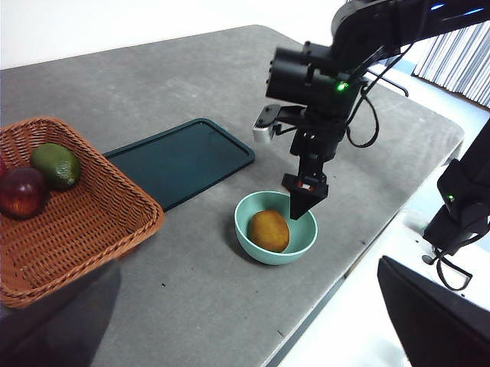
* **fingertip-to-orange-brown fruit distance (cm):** 36.6
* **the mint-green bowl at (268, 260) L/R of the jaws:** right
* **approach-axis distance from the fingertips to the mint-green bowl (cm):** 29.9
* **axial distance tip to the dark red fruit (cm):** 29.9
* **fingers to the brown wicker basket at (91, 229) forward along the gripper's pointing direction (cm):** 31.7
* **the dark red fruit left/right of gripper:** left
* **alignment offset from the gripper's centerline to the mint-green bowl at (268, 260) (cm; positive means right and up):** [2.3, -19.0]
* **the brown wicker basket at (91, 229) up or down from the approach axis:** down
